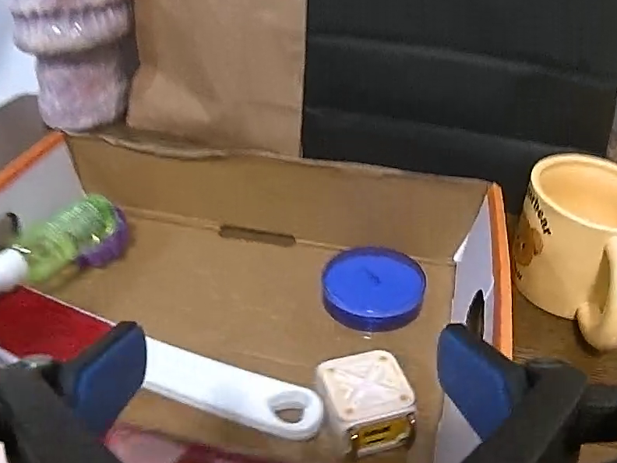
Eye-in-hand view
**If a bug swapped left and right in a detector, which object would it wrongly call the left one, the yellow mug or the blue lid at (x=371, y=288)?**
the yellow mug

**If you traced a finger across the picture starting from its left side, would it hit the bottle at (x=51, y=243) after the yellow mug?**
no

**To put a marker next to the blue lid on the side farthest from the bottle at (x=51, y=243), should it go on the left or right of the blue lid in the photo?**
right

